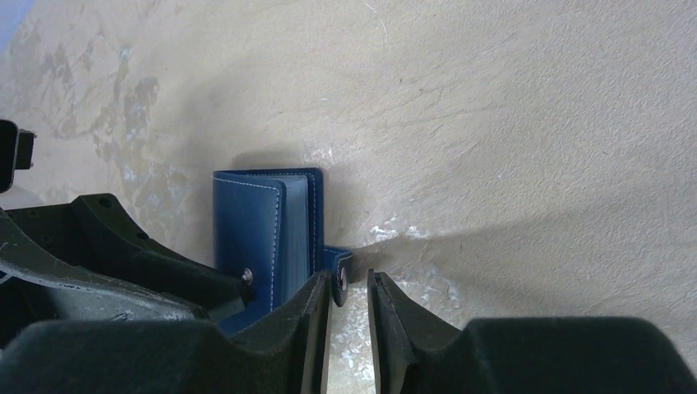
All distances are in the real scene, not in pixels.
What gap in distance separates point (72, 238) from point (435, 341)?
0.224 m

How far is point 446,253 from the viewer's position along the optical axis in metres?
0.157

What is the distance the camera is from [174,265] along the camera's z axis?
0.611 feet

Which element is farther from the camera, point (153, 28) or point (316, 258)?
point (153, 28)

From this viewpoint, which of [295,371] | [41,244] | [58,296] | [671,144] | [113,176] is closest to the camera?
[295,371]

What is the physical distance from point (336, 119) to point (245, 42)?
8.8 cm

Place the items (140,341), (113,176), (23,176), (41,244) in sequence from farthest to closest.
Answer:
(23,176), (113,176), (41,244), (140,341)

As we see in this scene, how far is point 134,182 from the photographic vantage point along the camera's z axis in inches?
12.02

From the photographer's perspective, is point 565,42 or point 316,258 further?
point 316,258

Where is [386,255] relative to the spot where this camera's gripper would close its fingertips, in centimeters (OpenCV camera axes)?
(1.8, -1.0, 2.7)

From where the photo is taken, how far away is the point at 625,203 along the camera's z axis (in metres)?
0.121

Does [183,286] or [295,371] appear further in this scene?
[183,286]

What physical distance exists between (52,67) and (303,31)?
37.4 centimetres

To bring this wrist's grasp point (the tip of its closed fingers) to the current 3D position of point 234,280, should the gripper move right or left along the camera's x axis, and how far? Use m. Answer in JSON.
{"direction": "left", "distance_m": 0.061}

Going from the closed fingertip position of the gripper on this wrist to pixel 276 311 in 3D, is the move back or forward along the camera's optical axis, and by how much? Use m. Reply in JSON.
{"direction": "back", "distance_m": 0.048}

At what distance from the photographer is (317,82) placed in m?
0.191

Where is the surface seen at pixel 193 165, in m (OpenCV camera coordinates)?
(-0.116, -0.026, 0.256)

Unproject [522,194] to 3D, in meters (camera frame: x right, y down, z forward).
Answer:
(0.065, -0.002, 0.139)

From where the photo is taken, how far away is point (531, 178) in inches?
5.38

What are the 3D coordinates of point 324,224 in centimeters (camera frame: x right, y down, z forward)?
(-1.6, 1.3, 19.3)

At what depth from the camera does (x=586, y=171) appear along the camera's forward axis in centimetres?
12.7

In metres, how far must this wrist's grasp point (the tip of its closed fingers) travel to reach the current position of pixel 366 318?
0.043

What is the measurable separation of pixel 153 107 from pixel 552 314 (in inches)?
11.90

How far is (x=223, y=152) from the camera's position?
23.8 centimetres

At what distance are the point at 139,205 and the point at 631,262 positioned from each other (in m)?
0.334

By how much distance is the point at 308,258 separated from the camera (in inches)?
7.58

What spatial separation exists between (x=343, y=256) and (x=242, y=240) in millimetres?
58
